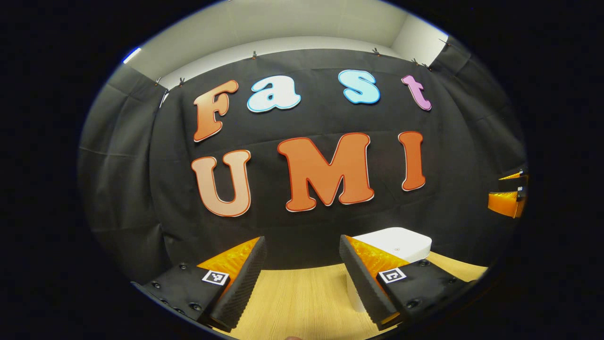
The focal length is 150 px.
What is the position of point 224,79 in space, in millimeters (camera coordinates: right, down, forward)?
(-410, -569, 574)

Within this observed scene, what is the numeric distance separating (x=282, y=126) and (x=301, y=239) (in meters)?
0.520

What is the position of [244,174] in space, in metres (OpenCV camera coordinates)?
(-0.220, 0.002, 0.553)

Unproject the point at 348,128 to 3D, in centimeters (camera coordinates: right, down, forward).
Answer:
(18.4, -20.0, 55.1)

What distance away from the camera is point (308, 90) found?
1.834 feet

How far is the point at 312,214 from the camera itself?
0.562 metres

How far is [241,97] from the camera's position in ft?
1.856

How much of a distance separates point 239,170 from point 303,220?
13.14 inches

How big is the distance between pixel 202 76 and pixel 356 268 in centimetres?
111.4

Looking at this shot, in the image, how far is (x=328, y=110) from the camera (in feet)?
1.819

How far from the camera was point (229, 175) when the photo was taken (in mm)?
556

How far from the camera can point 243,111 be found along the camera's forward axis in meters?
0.563

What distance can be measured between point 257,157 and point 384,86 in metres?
0.713

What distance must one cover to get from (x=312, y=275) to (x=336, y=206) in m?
0.405

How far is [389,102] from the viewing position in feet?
1.785

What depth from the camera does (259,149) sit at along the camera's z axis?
55.6cm

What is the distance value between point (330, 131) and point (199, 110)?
0.648 m

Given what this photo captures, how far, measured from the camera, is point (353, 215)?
0.560 m
